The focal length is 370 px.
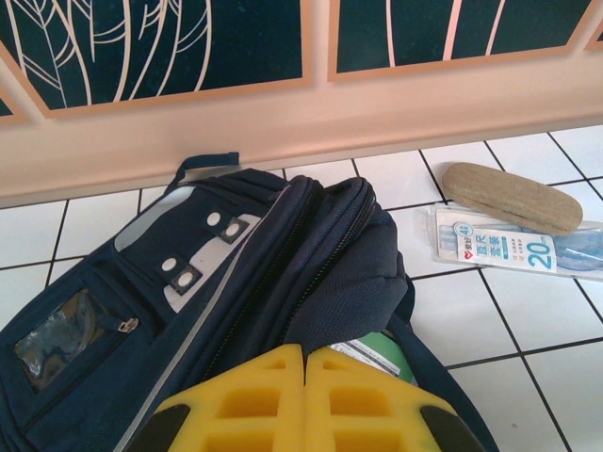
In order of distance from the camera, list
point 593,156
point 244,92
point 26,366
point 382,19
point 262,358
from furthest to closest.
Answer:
point 593,156 → point 244,92 → point 382,19 → point 26,366 → point 262,358

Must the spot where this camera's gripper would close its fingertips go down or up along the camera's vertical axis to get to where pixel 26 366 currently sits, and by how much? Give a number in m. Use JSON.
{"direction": "down", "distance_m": 0.087}

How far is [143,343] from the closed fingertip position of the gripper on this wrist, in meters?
0.272

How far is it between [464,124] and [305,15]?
29.9 centimetres

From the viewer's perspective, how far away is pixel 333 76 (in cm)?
46.8

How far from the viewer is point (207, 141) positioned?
516mm

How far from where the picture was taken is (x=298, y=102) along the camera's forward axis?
0.489 meters

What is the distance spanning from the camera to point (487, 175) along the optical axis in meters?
0.459

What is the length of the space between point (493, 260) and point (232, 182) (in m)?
0.313

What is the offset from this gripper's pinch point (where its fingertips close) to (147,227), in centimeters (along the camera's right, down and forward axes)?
(-15.9, -3.5, 29.0)

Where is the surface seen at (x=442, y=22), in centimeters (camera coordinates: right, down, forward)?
(16.7, -24.2, 43.3)

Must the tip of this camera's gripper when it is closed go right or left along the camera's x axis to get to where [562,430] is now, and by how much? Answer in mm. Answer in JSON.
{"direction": "right", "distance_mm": 235}

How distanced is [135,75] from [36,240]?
0.245 metres

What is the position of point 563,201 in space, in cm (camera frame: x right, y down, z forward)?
(31.1, -3.1, 43.4)

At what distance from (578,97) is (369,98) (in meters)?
0.330

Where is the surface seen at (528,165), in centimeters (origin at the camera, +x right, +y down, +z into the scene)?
(31.9, -8.8, 51.7)

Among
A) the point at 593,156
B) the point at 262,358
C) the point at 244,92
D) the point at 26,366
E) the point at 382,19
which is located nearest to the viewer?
the point at 262,358

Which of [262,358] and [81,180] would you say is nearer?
[262,358]

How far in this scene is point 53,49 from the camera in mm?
388

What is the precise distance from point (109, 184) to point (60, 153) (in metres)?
0.070

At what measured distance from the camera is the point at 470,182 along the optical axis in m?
0.458

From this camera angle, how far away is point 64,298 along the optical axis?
1.156ft

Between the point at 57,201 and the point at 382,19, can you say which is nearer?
the point at 382,19

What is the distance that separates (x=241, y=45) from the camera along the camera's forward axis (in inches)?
16.47

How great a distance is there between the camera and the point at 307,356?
0.083m

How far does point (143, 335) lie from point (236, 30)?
0.326m

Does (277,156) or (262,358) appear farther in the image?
(277,156)
